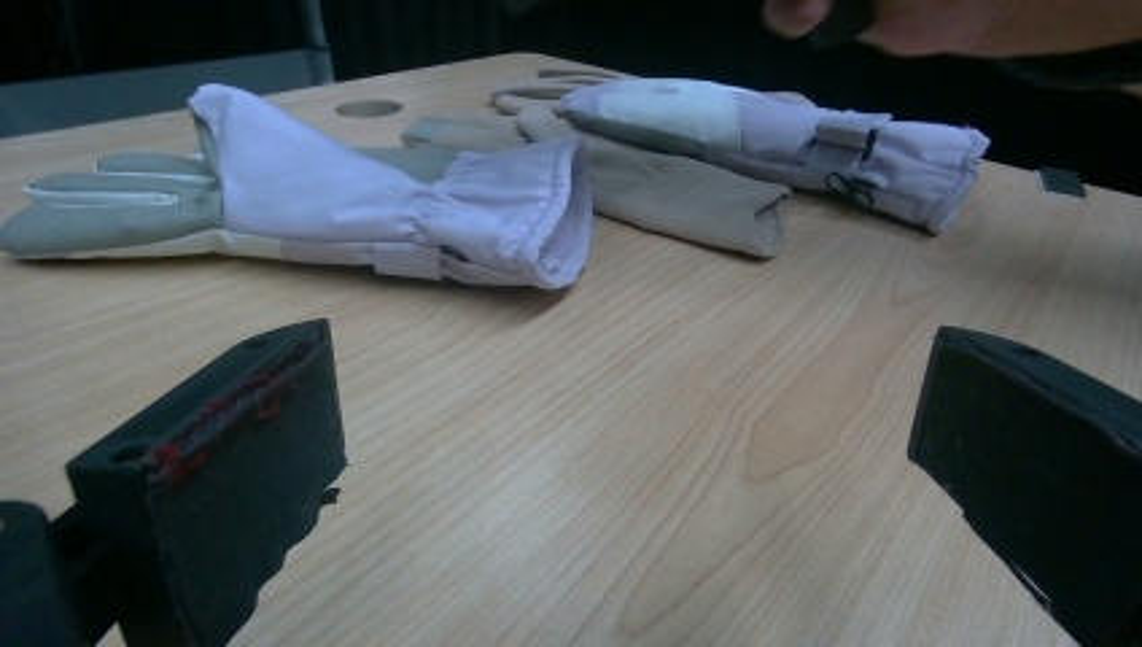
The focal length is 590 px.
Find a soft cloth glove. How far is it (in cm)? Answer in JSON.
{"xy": [292, 198], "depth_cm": 23.2}
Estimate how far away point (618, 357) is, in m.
0.21
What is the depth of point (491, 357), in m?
0.21
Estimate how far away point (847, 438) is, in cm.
18.2
